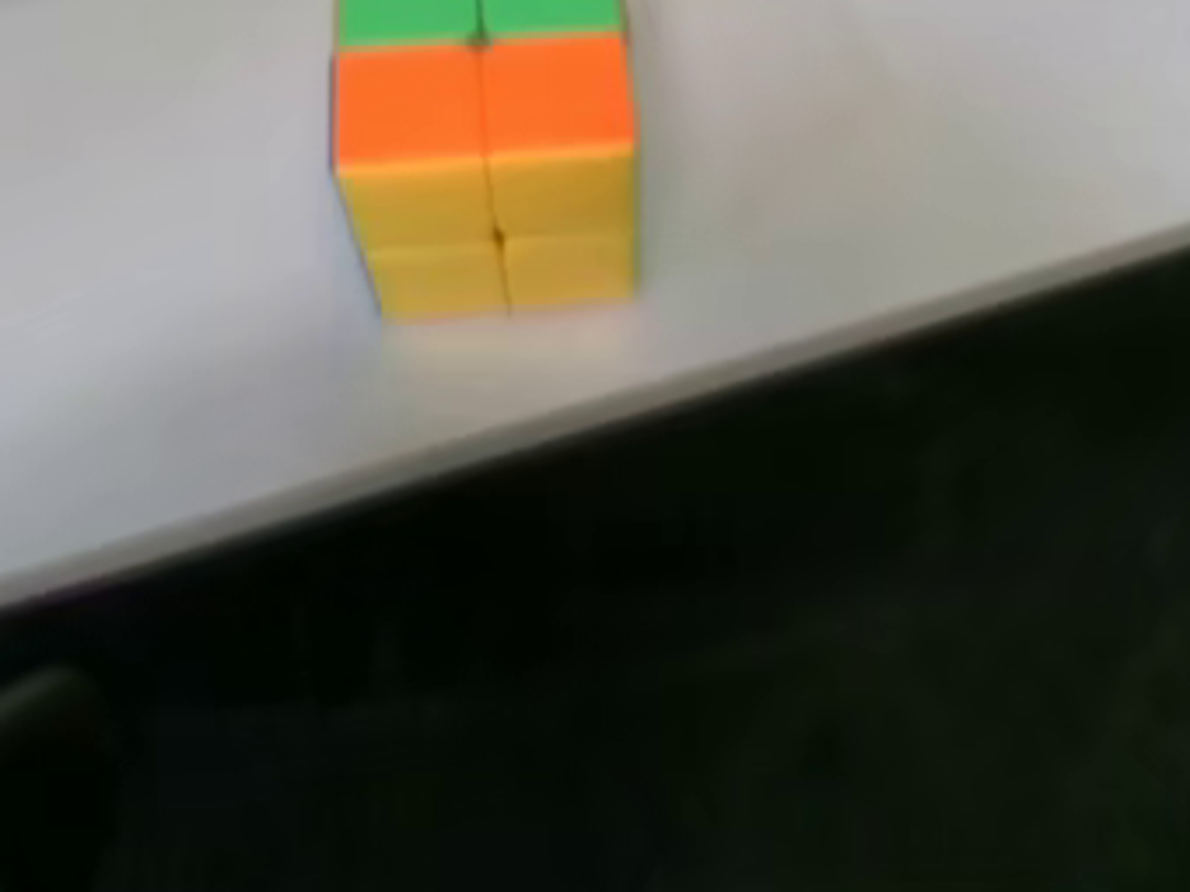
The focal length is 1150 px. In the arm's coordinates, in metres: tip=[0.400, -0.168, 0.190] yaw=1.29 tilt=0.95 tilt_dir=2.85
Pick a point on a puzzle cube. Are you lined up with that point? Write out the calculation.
Puzzle cube: pixel (491, 127)
Spot straight below the gripper: (637, 829)
Gap right in the picture ≈ -0.028 m
Gap up in the picture ≈ 0.098 m
Picture right, in the arm's axes = (cos(yaw), sin(yaw)) = (cos(1.29), sin(1.29)) = (0.277, 0.961)
Picture up, in the arm's axes = (-sin(yaw), cos(yaw)) = (-0.961, 0.277)
Move = gap right × picture right + gap up × picture up = -0.028 × (0.277, 0.961) + 0.098 × (-0.961, 0.277) = (-0.102, 0.000) m
Target = tip + move = (0.400, -0.168) + (-0.102, 0.000) = (0.298, -0.168) m
Length of the move = √((-0.102)² + 0.000²) = 0.102 m
Lined up (within 0.02 m)? 0.102 ≥ 0.02, so no
